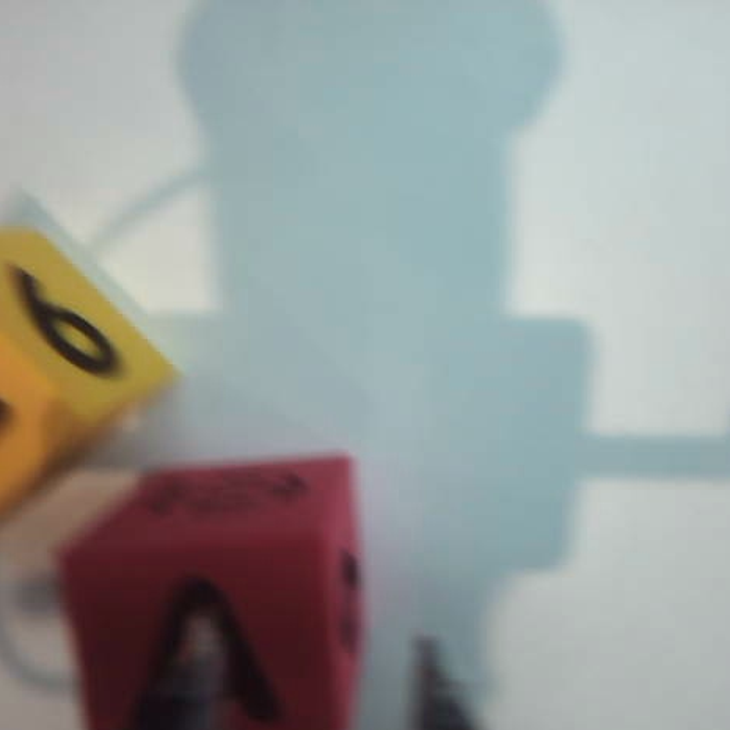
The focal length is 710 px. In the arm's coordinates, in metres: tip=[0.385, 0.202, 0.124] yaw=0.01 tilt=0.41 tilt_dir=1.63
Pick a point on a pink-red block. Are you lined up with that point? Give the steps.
Pink-red block: at (219, 583)
Spot straight below the gripper: (342, 546)
Gap right in the picture ≈ -0.021 m
Gap up in the picture ≈ -0.005 m
Picture right, in the arm's axes = (cos(yaw), sin(yaw)) = (cos(0.01), sin(0.01)) = (1.000, 0.010)
Picture up, in the arm's axes = (-sin(yaw), cos(yaw)) = (-0.010, 1.000)
Move = gap right × picture right + gap up × picture up = -0.021 × (1.000, 0.010) + (-0.005) × (-0.010, 1.000) = (-0.021, -0.005) m
New position = tip + move = (0.385, 0.202) + (-0.021, -0.005) = (0.364, 0.197) m
Distance to move = √((-0.021)² + (-0.005)²) = 0.022 m
Lined up (within 0.02 m)? 0.022 ≥ 0.02, so no
